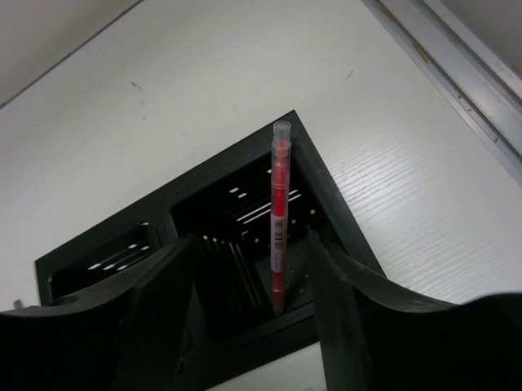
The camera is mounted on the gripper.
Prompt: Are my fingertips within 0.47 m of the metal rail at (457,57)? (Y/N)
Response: Y

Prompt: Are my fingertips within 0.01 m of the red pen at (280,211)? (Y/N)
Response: N

